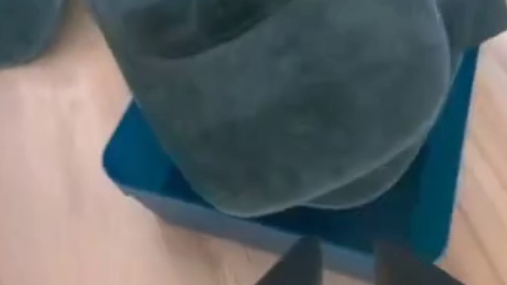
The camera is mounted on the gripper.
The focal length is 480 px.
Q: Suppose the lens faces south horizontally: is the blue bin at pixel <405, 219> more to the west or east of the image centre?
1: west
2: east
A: 1
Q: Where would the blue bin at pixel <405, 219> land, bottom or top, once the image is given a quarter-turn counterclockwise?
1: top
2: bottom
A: 1
